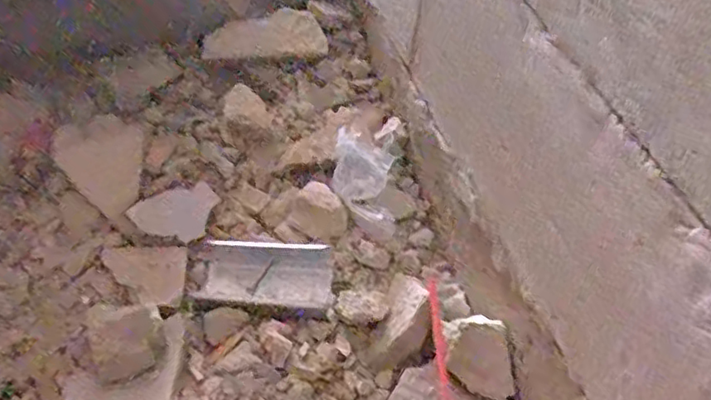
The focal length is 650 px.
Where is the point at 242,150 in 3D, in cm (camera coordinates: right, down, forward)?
(-14.8, -6.5, 83.8)

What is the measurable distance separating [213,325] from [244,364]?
0.192 feet

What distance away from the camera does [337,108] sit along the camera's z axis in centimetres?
87.6

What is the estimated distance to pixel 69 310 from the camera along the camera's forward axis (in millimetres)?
671

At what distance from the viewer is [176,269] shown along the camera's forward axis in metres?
0.717

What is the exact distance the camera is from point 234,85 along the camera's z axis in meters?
0.860

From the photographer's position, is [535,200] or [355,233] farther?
[355,233]

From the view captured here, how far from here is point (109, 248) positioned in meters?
0.714

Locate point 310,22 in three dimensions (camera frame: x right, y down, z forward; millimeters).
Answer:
(-65, -255, 920)

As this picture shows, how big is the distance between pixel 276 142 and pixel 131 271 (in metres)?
0.249

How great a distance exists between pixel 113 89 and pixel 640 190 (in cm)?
63.7

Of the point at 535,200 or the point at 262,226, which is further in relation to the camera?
the point at 262,226

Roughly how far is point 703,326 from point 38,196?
2.246ft

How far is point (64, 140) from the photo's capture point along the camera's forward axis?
0.764 meters

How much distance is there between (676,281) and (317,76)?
59.6 centimetres

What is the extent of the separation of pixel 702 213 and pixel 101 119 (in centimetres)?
67.6

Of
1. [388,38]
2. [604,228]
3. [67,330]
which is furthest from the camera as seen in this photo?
[388,38]

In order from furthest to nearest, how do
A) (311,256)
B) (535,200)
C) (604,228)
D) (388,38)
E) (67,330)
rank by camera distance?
(388,38) → (311,256) → (67,330) → (535,200) → (604,228)

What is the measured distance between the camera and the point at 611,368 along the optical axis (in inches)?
18.95

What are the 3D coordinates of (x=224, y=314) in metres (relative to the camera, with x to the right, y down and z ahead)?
(-0.140, 0.122, 0.687)

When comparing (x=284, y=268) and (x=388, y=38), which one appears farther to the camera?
(x=388, y=38)

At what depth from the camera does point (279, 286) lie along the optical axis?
0.722m

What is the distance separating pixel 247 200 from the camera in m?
0.812
